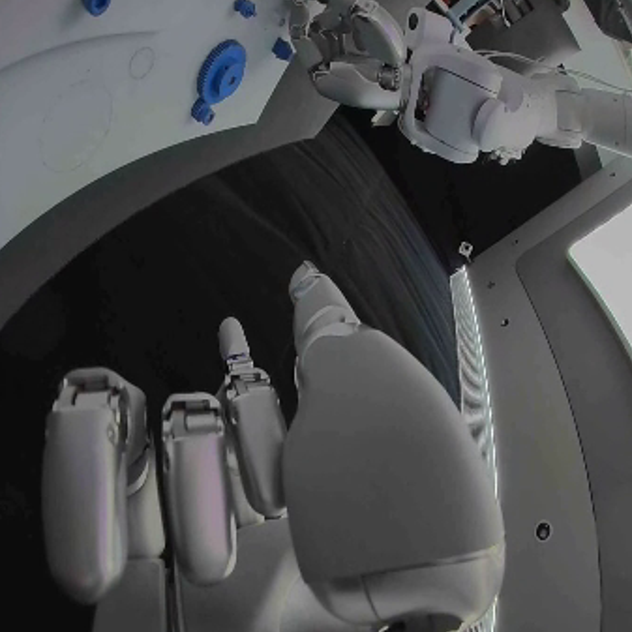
**Question:** Quick one: depth of point x=499, y=471? Reply in plain English.
**Answer:** Its depth is about 108.8 cm.

**Question:** Camera-to-point x=460, y=201 range? Reply in plain English.
**Answer:** 269.7 cm or so.

**Question:** i need the depth for point x=462, y=173
Reply in plain English.
**Answer:** That's 254.7 cm.

